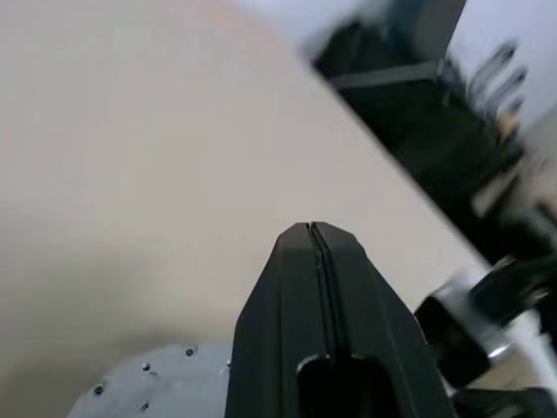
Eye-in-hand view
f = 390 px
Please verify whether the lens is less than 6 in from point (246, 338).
Yes
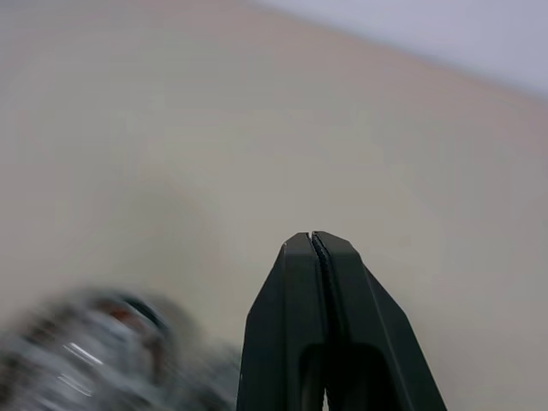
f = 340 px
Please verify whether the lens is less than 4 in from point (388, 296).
Yes
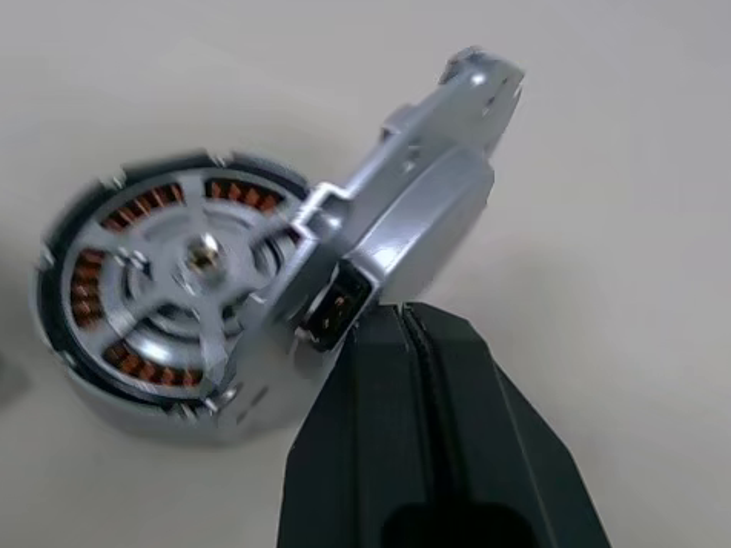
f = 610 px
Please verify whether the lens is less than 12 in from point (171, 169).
Yes
